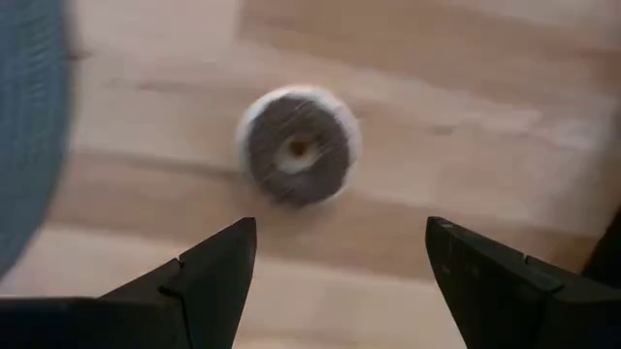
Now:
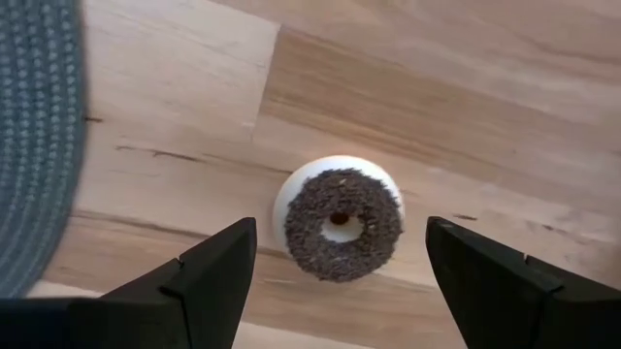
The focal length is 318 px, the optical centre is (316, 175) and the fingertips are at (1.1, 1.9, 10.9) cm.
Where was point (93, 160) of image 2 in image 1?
[83, 97]
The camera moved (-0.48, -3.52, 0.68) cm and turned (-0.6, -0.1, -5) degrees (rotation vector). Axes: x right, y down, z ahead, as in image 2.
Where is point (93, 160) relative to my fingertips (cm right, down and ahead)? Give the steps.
In image 1: (83, 97)
Lens distortion: small
Corrected for the turn = (83, 97) rotated by (0.6, 0.1, 5) degrees = (91, 74)
Shift in y = 74 − 160 = -86 px
Pixels from centre = 74 − 175 = -101 px
Depth = (focal length × move down − pixels from centre × move ahead) ÷ shift = (318 × (-3.52) − (-101) × 0.68) ÷ (-86) = (-1119.36 − (-68.68)) ÷ (-86) = -1050.68 ÷ (-86) = 12.2 cm
Right of the camera = (x − centre x) × depth ÷ focal length = (93 − 316) × 12.2 ÷ 318 = -8.6 cm
Down from the camera = (y − centre y) × depth ÷ focal length = (160 − 175) × 12.2 ÷ 318 = -0.6 cm
From the fingertips = (right, down, depth) − fingertips = (-8.6, -0.6, 12.2) − (1.1, 1.9, 10.9) = (-9.7, -2.5, 1.3) cm
Would closing now pinch that exact spot? no
